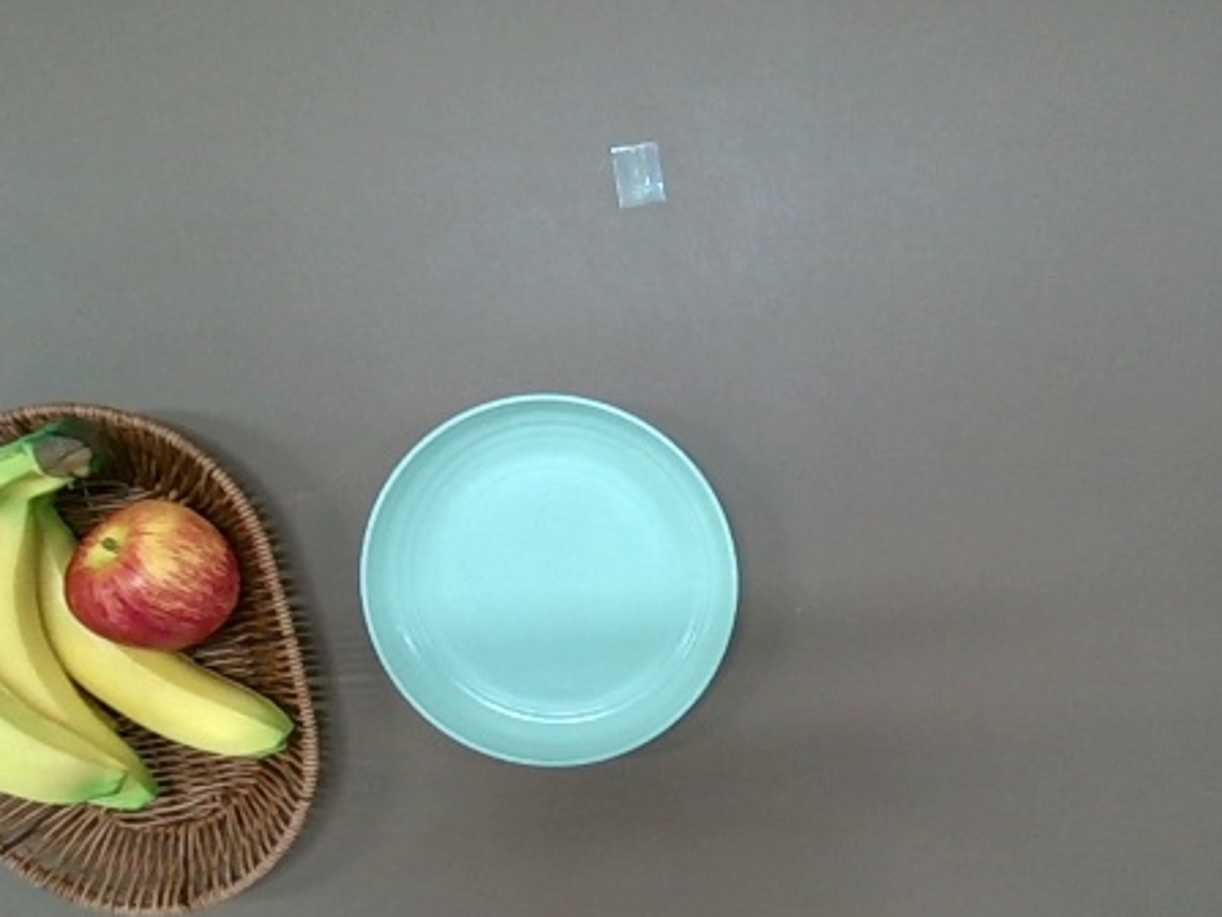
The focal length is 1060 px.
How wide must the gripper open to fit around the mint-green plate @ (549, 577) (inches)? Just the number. 7.8
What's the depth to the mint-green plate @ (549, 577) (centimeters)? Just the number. 57.5
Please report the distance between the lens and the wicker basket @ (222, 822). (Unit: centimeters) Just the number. 59.3
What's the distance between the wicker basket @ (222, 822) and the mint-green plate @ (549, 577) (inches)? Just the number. 9.2
